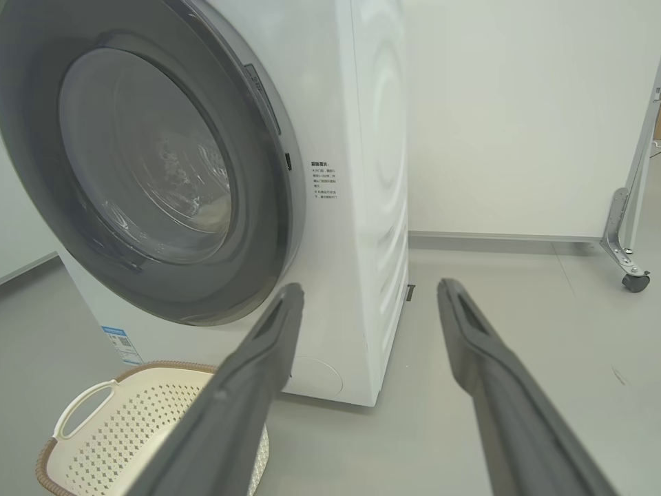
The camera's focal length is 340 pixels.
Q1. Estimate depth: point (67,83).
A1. 0.501 m

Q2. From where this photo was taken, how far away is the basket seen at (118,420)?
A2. 0.616 m

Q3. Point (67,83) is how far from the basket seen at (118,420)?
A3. 0.534 m

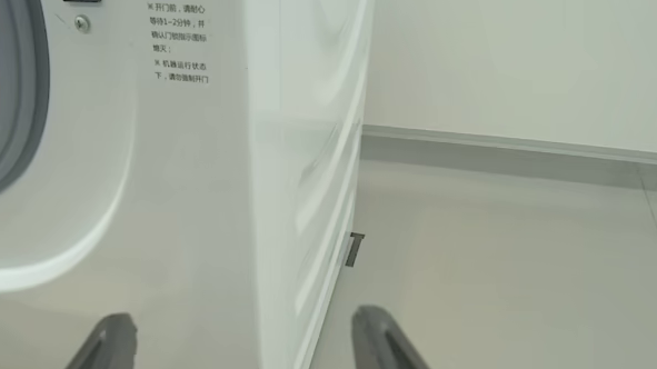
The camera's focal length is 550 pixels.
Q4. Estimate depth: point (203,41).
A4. 0.267 m

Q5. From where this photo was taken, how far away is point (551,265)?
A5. 0.841 m

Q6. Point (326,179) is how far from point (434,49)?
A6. 0.465 m

